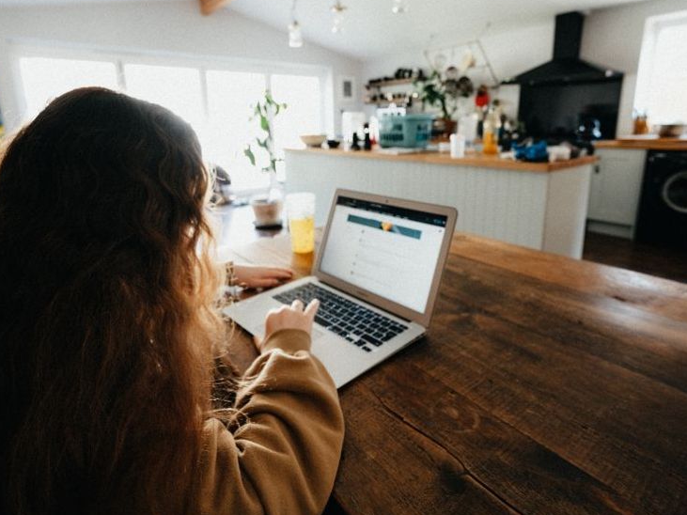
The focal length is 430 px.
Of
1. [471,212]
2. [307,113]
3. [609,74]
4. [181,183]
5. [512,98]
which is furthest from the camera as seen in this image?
[307,113]

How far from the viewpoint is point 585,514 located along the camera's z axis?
0.44 m

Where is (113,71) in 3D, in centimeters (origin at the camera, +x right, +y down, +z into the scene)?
(-281, -226, 518)

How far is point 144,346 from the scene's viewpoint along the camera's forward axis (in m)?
0.42

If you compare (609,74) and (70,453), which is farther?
(609,74)

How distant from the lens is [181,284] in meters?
0.50

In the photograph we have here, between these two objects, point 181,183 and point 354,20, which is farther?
point 354,20

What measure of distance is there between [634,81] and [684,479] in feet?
16.3

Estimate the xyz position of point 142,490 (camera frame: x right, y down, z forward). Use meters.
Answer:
(-0.18, 0.21, 0.38)

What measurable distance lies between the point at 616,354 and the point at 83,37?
5.80m

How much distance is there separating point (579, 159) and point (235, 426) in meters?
2.37

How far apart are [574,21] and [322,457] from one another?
5345mm

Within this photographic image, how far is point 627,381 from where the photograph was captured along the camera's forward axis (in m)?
0.64

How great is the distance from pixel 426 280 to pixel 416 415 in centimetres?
30

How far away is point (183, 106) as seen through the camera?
5.79m

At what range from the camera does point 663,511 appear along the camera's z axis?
1.43ft

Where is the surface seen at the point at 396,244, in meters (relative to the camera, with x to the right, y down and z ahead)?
(0.11, -0.03, 0.91)

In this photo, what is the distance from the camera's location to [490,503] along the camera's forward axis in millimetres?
452

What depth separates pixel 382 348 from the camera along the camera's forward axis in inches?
29.1

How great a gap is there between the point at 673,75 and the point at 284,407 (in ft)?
17.6

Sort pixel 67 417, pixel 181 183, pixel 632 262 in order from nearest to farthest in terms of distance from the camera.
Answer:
pixel 67 417, pixel 181 183, pixel 632 262

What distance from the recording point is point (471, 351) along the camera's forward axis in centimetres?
74
